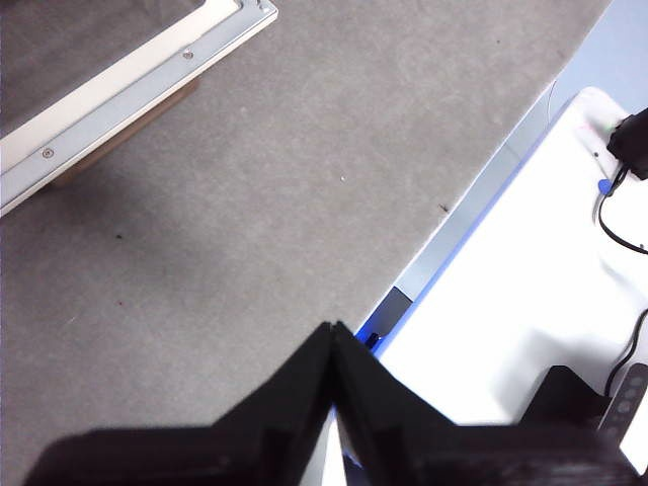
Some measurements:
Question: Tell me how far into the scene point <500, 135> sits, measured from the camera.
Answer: 463 mm

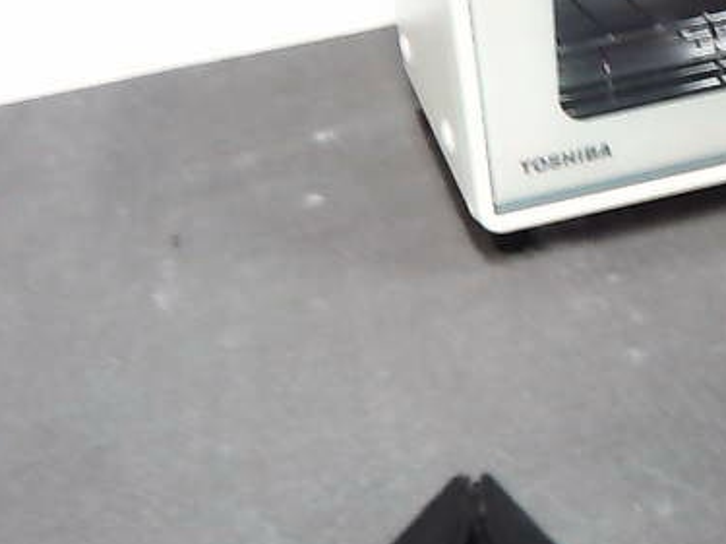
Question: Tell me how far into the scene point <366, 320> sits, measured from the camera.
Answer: 402 mm

